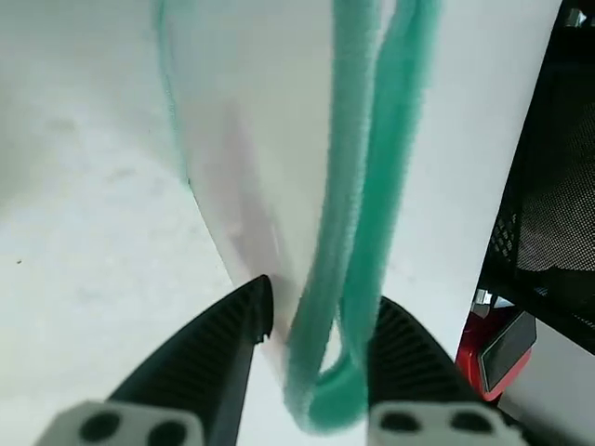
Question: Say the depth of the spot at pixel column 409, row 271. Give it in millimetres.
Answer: 430 millimetres

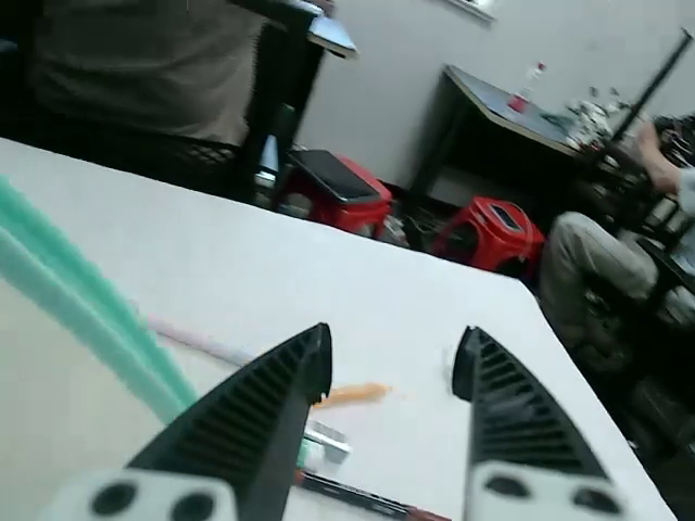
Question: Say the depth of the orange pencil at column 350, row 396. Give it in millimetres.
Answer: 410 millimetres

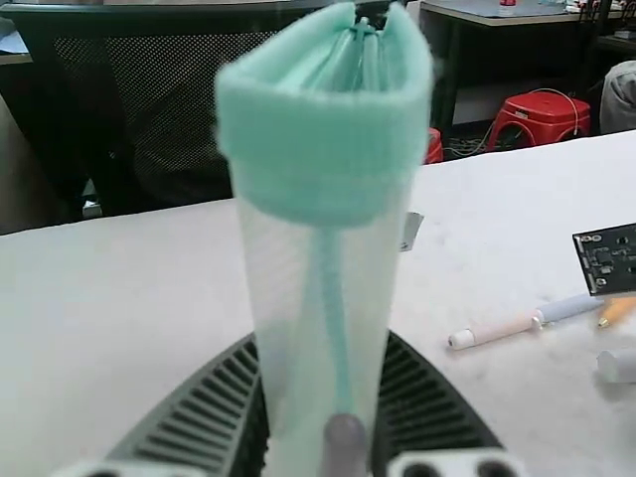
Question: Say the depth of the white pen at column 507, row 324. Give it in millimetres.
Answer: 320 millimetres

